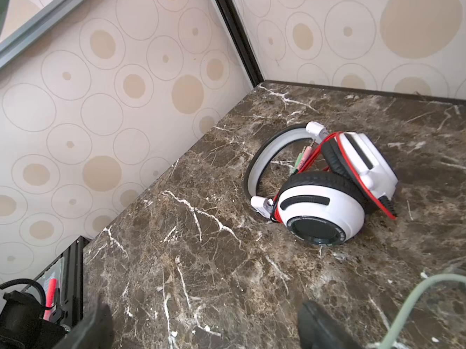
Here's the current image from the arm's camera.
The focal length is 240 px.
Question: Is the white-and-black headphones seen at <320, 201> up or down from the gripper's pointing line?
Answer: down

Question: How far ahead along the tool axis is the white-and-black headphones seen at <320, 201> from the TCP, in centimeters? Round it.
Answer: approximately 16cm

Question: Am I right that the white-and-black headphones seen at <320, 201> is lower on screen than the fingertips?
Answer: no

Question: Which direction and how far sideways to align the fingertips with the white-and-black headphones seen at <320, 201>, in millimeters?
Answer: right by 129mm

